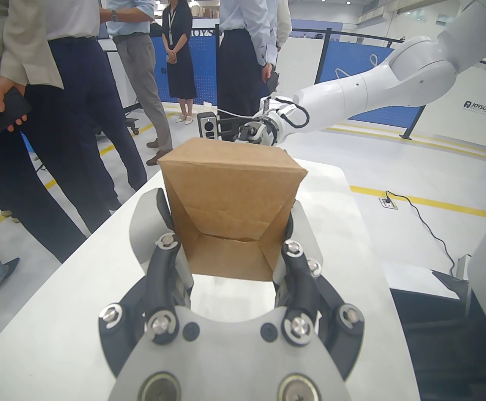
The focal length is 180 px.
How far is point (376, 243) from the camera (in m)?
1.165
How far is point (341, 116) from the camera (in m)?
0.370
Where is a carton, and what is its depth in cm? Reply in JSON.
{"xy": [228, 183], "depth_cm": 9.2}
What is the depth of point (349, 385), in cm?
21.4
